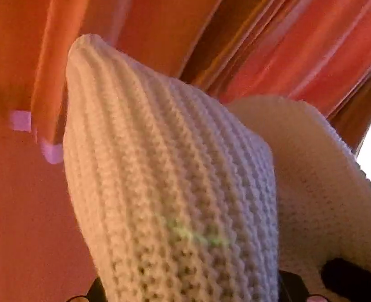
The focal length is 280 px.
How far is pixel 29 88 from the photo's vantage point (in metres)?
0.43

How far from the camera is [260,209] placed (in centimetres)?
8.2

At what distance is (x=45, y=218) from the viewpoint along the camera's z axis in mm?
343

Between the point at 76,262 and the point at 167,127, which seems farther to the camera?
the point at 76,262

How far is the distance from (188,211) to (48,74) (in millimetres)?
414

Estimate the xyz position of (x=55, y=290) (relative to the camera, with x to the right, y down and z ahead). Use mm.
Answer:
(-155, 158, 272)

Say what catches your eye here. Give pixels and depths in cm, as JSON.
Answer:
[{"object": "white knit garment", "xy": [179, 226], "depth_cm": 7.0}]

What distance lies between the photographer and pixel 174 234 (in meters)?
0.07

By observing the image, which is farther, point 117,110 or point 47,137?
point 47,137

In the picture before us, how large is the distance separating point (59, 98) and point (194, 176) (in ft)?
1.25

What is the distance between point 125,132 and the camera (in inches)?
3.31

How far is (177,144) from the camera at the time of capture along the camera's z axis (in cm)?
8.2

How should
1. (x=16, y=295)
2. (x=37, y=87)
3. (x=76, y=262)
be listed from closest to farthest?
(x=16, y=295)
(x=76, y=262)
(x=37, y=87)

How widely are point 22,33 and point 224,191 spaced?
42.2cm

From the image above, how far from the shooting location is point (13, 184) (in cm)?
35.2

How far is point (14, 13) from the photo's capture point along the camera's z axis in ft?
1.04

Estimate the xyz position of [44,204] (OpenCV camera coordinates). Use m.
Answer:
(-0.202, 0.071, 0.358)

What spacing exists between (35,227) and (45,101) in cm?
20.6
